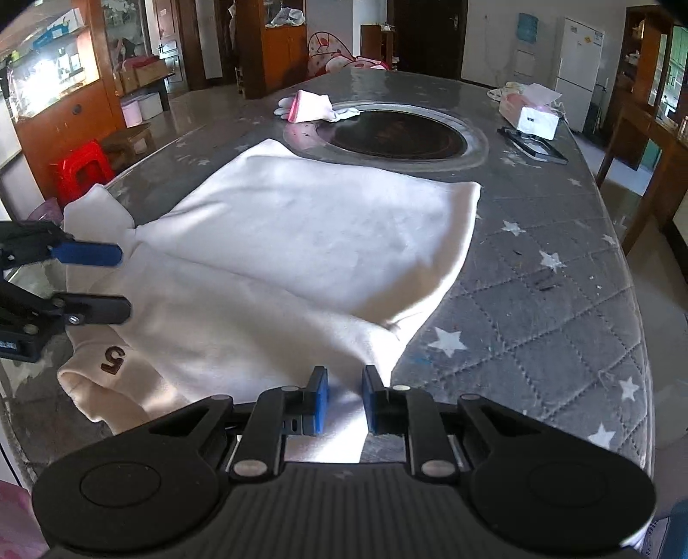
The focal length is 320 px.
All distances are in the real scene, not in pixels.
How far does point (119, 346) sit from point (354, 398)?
0.528 feet

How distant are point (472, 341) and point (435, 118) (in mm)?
468

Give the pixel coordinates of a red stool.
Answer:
[81, 167]

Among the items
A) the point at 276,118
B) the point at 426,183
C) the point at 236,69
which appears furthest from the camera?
the point at 236,69

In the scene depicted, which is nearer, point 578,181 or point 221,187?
point 221,187

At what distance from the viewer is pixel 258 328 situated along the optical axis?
7.65 inches

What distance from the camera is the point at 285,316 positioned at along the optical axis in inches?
7.62

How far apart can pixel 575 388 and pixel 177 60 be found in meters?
5.33

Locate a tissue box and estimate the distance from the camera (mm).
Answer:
(533,115), 442 mm

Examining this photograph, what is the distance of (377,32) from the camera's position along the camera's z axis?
282.4cm

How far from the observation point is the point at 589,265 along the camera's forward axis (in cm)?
24.6

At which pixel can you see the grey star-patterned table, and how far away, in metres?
[537, 275], 0.237 metres

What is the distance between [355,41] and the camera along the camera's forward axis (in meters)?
2.79

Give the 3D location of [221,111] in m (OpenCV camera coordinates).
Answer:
(-1.279, -1.953, 2.760)

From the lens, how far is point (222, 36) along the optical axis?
2954 mm

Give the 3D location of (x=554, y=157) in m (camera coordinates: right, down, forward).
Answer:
(0.341, -0.226, 0.397)

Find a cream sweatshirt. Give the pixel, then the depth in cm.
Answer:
(301, 241), 25.3 cm

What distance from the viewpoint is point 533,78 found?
2705mm

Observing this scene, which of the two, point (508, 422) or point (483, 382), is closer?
point (508, 422)

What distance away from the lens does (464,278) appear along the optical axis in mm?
234

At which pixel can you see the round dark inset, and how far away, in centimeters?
(395,135), 43.1 centimeters

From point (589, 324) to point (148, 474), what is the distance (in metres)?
0.28
